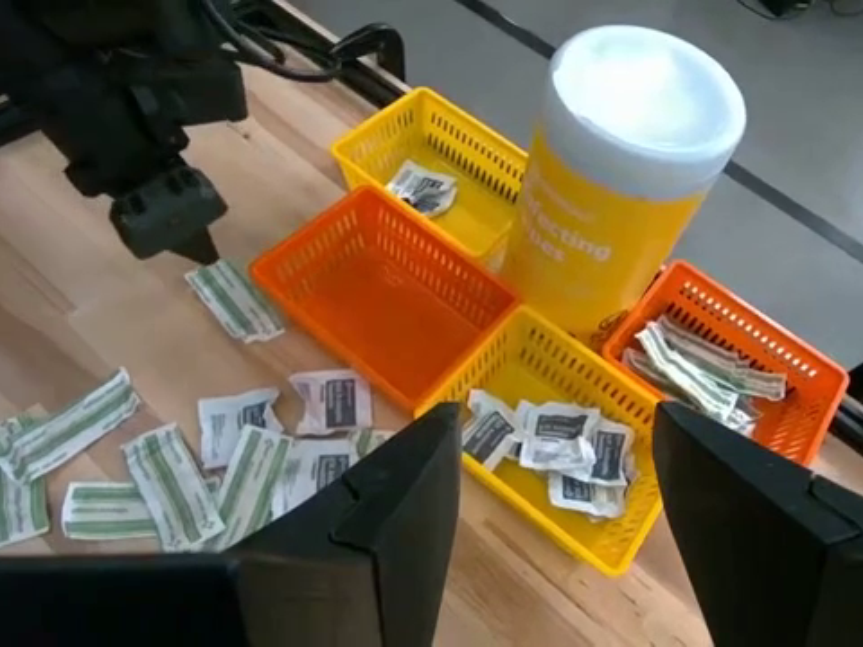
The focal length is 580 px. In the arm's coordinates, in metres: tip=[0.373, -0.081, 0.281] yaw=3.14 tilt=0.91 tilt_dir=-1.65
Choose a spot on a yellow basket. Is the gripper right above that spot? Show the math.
Yellow basket: pixel (529, 365)
Going straight down, the gripper lands at: (483, 599)
Offset right in the image ≈ 0.029 m
Offset up in the image ≈ 0.159 m
Image right, in the arm's axes = (cos(yaw), sin(yaw)) = (cos(3.14), sin(3.14)) = (-1.000, 0.002)
Image up, in the arm's axes = (-sin(yaw), cos(yaw)) = (-0.002, -1.000)
Move = offset right * image right + offset up * image up = 0.029 * (-1.000, 0.002) + 0.159 * (-0.002, -1.000) = (-0.029, -0.159) m
Goal = tip + move = (0.373, -0.081) + (-0.029, -0.159) = (0.344, -0.240) m
Distance to move = sqrt((-0.029)^2 + (-0.159)^2) = 0.162 m
Lined up (within 0.02 m)? 0.162 >= 0.02, so no
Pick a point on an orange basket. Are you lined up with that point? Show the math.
Orange basket: pixel (685, 297)
Going straight down, the gripper lands at: (483, 599)
Offset right in the image ≈ 0.152 m
Offset up in the image ≈ 0.216 m
Image right, in the arm's axes = (cos(yaw), sin(yaw)) = (cos(3.14), sin(3.14)) = (-1.000, 0.002)
Image up, in the arm's axes = (-sin(yaw), cos(yaw)) = (-0.002, -1.000)
Move = offset right * image right + offset up * image up = 0.152 * (-1.000, 0.002) + 0.216 * (-0.002, -1.000) = (-0.152, -0.216) m
Goal = tip + move = (0.373, -0.081) + (-0.152, -0.216) = (0.221, -0.297) m
Distance to move = sqrt((-0.152)^2 + (-0.216)^2) = 0.264 m
Lined up (within 0.02 m)? 0.264 >= 0.02, so no
